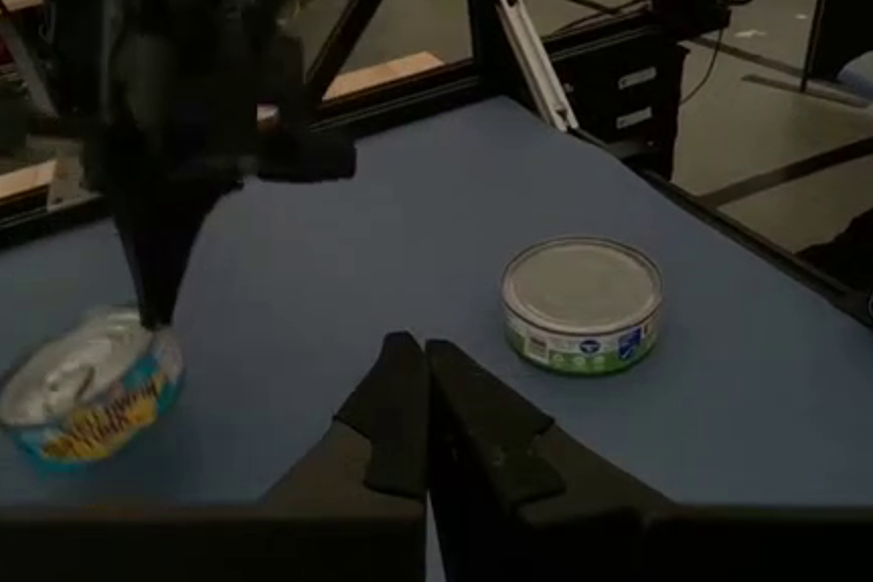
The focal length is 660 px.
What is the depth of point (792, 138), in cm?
218.1
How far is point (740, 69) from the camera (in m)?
2.67
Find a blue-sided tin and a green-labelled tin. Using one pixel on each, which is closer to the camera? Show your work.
Blue-sided tin: at (94, 386), depth ≈ 29.3 cm
Green-labelled tin: at (584, 282), depth ≈ 35.6 cm
Comparison: 29.3 < 35.6
Answer: blue-sided tin
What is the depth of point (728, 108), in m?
2.44
